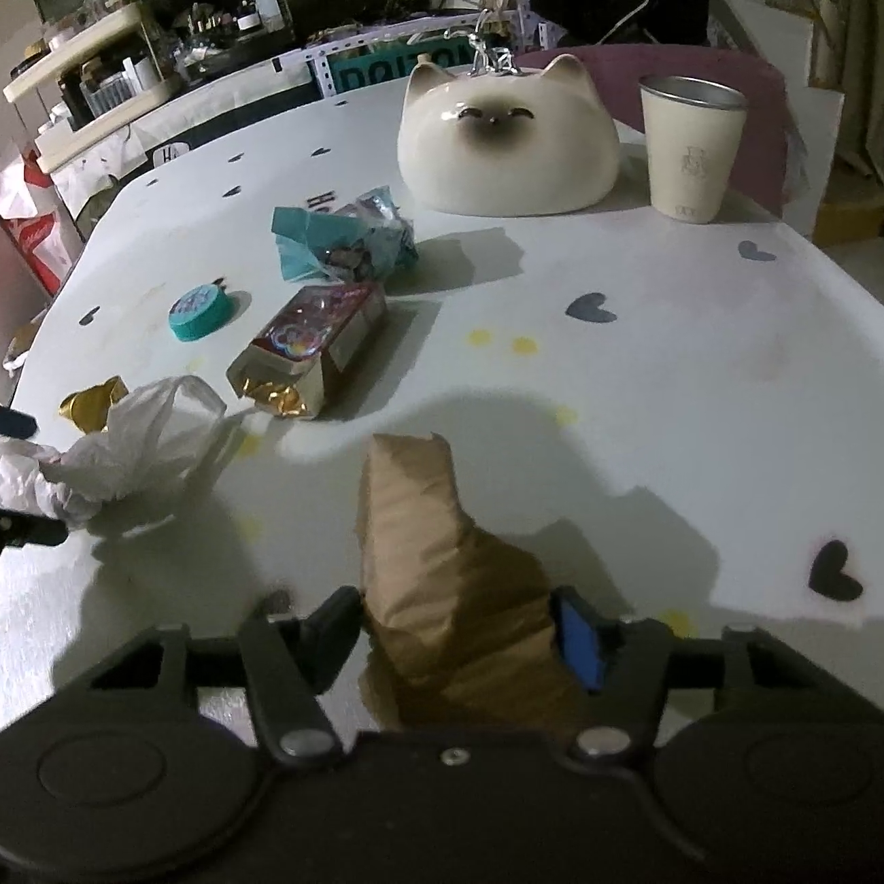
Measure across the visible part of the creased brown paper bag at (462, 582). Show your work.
Actual size ≈ 4.8 cm
Edge pixels: (360, 586), (550, 580)
Size in pixels = √((550 − 360)² + (586 − 580)²) = 190 px
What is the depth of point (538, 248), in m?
0.316
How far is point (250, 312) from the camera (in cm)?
32.3
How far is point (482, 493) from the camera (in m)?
0.217
